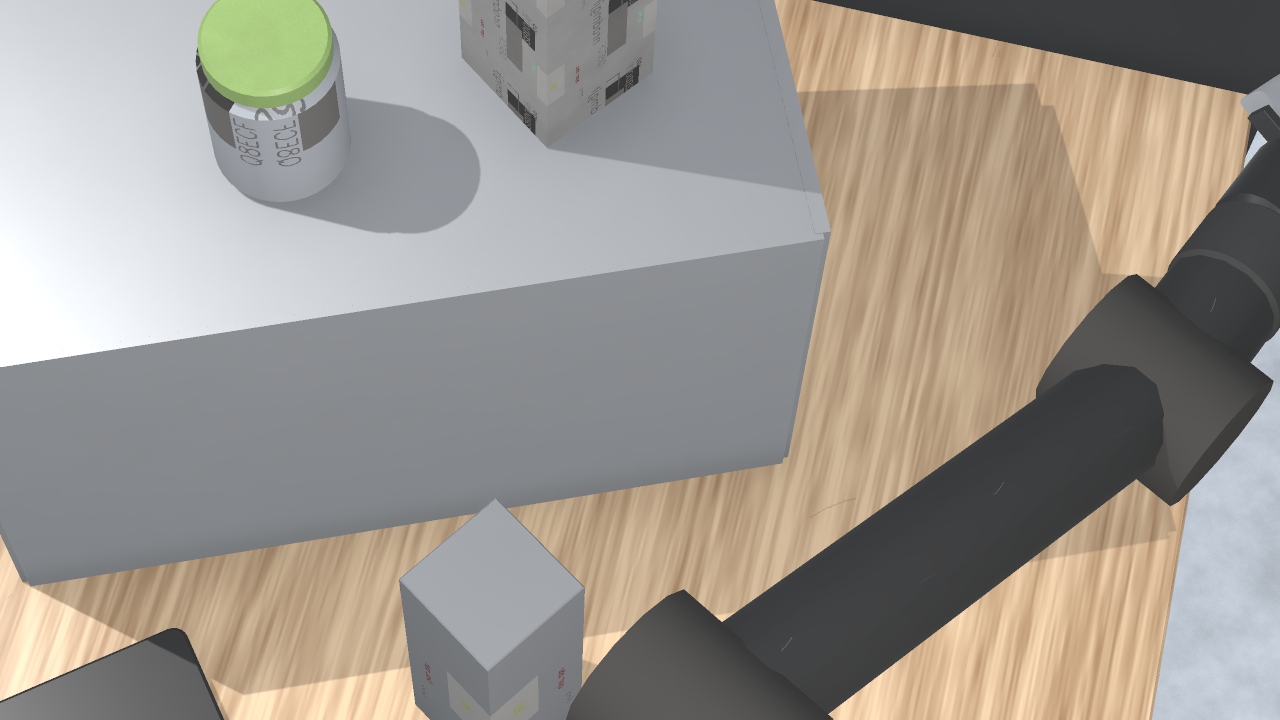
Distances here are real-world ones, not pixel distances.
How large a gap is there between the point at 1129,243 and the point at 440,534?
47.3 centimetres

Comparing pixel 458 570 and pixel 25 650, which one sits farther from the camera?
pixel 25 650

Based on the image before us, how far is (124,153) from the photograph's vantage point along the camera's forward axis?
1.472 m

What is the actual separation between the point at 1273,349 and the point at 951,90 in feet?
2.960

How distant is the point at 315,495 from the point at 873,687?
0.344m

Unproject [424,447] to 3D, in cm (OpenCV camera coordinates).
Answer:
(-12.1, 4.9, 160.4)

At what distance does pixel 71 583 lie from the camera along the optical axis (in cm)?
167.9

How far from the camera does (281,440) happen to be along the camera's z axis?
61.40 inches

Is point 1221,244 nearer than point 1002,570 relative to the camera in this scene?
No

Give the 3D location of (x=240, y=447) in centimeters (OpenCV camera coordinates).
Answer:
(-21.8, 4.8, 155.8)

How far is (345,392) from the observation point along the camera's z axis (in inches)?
59.84

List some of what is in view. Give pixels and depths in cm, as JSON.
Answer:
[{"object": "box", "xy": [493, 625], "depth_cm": 146.0}]

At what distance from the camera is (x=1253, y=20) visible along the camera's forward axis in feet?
5.815

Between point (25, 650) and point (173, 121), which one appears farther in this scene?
point (25, 650)

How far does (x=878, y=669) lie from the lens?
1284 millimetres

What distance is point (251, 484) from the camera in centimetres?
160.5

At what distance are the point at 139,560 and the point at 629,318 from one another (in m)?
0.363

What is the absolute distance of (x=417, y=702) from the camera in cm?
164.4
